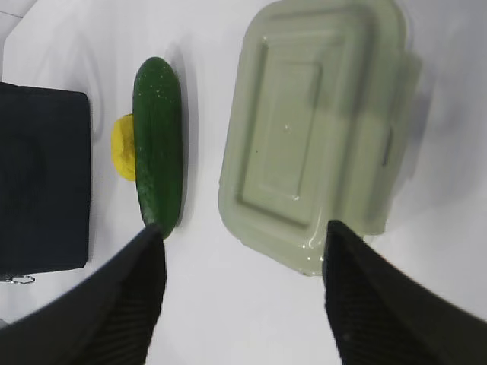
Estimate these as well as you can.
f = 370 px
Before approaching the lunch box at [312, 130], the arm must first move 3.7 cm to the right and 1.4 cm up.
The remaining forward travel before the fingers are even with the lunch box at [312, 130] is 7.6 cm.
